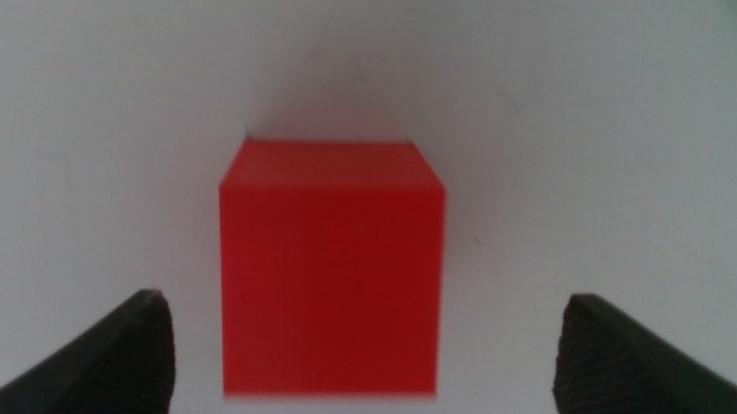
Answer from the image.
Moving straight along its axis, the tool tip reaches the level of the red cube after 29 millimeters.
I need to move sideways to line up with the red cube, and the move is 7 millimeters to the left.
